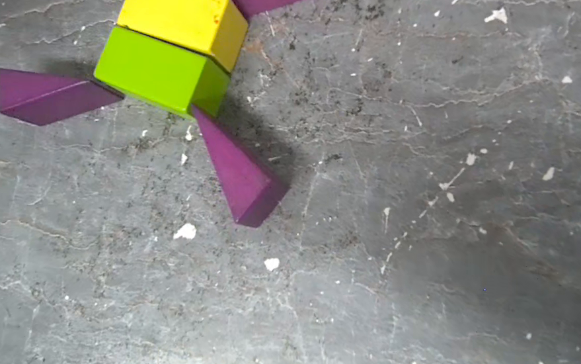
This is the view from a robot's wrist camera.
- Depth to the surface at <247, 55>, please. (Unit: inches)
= 10.1
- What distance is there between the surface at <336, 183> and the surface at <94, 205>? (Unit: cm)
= 14.2
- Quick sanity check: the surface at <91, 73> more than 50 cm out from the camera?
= No.
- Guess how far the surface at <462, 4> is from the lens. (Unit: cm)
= 22.5
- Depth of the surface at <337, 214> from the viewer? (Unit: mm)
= 229
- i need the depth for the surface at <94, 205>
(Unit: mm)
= 271
